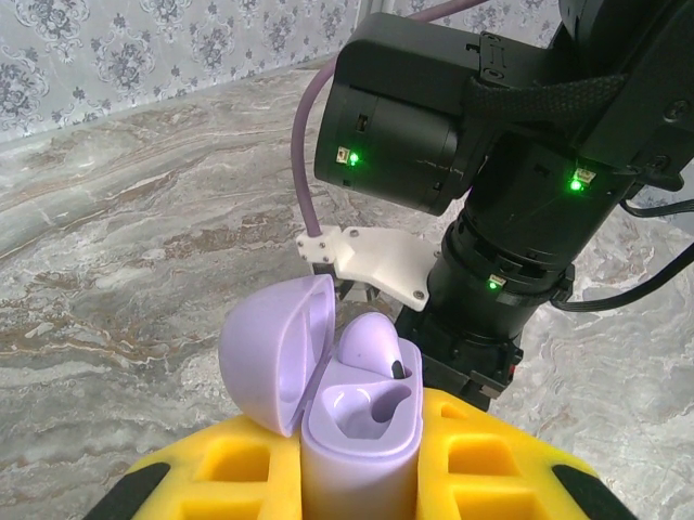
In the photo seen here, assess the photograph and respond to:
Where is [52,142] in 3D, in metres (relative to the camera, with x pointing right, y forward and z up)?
(-0.288, 0.415, 0.116)

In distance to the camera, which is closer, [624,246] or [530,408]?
[530,408]

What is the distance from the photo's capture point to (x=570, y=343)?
36.6 cm

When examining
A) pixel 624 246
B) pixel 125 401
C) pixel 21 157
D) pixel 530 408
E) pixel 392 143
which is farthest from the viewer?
pixel 624 246

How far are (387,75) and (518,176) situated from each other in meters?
0.06

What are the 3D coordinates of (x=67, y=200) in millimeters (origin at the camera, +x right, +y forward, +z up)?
(-241, 367, 52)

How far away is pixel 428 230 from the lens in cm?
43.0

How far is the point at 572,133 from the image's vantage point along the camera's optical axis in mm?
140

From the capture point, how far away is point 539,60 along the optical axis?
151 mm

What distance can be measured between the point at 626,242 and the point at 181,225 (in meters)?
0.48

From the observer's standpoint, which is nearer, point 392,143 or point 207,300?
point 392,143

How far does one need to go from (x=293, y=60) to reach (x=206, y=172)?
0.33 m

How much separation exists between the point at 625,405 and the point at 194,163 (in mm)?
445

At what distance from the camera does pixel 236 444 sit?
0.229 ft

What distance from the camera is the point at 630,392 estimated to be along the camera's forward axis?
343mm

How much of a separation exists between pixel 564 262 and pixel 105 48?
0.49 meters

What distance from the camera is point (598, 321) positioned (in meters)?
0.39

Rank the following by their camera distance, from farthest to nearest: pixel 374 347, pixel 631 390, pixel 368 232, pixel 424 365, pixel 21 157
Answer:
pixel 21 157 > pixel 631 390 > pixel 368 232 > pixel 424 365 > pixel 374 347

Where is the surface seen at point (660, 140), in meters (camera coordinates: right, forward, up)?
(0.098, 0.130, 0.037)

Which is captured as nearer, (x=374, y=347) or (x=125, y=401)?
(x=374, y=347)

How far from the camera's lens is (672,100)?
0.402 ft

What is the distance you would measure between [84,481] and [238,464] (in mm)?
222

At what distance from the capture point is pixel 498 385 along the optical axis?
0.675 feet
